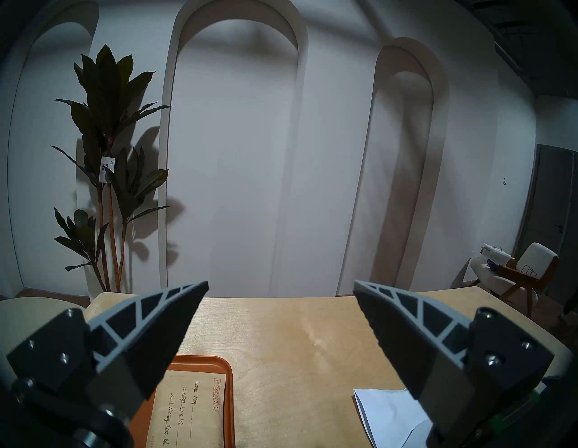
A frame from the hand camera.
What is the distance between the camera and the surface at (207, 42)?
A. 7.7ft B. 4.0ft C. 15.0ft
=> B
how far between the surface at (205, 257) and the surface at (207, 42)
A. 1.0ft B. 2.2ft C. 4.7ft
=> C
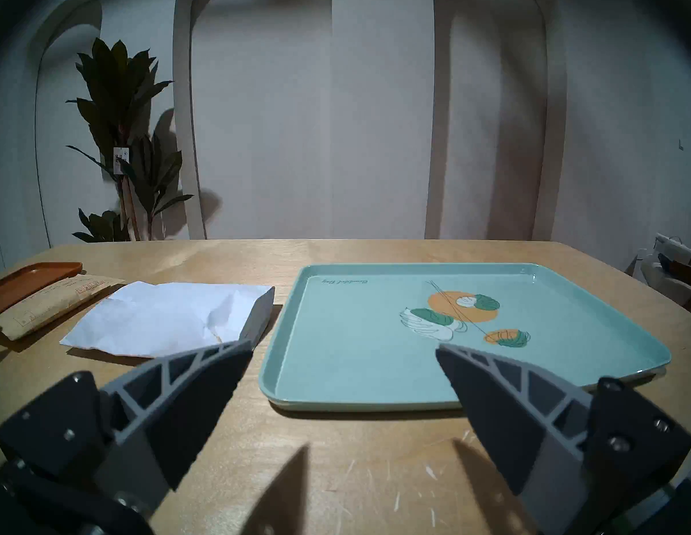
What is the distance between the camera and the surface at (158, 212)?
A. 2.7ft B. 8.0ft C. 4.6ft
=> C
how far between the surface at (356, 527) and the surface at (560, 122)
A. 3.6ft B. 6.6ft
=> B
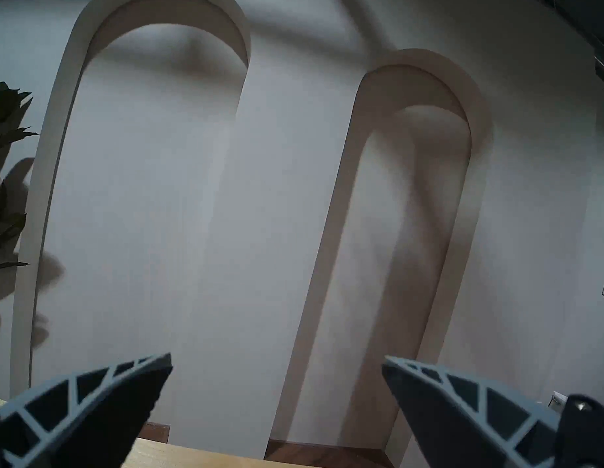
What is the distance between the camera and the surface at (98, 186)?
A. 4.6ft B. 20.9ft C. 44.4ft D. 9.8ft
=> A
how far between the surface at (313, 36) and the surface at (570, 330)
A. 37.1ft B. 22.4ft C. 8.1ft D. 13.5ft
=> C
